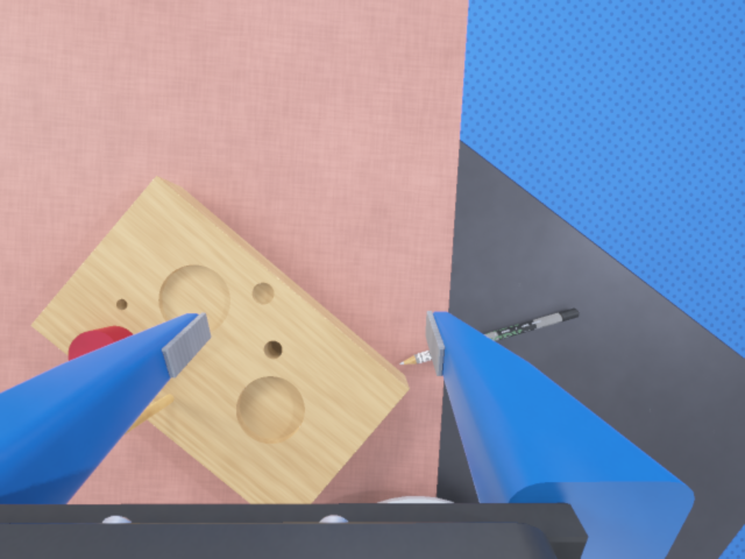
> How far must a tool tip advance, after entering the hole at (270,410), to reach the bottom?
0.7 centimeters
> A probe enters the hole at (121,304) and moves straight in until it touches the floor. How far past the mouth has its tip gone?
0.7 centimeters
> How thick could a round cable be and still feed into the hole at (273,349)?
1.3 centimeters
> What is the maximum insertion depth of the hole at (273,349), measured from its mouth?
1.7 centimeters
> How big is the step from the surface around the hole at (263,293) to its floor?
0.4 centimeters
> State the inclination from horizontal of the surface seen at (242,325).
0°
